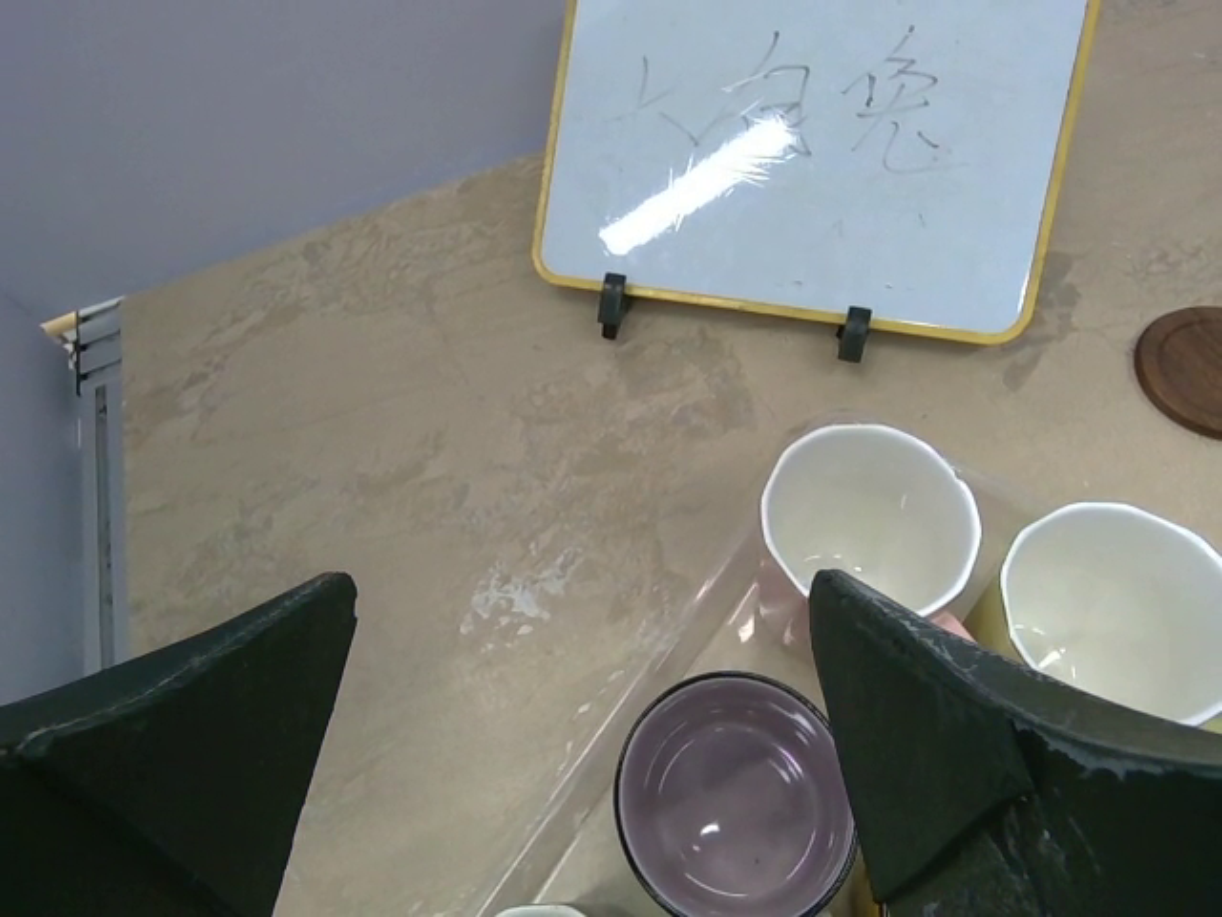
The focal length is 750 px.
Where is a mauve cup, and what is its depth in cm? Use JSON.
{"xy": [732, 801], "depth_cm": 29.3}
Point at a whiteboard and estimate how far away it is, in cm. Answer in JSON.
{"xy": [783, 157], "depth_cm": 43.7}
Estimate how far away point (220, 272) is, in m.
0.560
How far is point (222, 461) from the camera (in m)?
0.474
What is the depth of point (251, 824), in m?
0.106
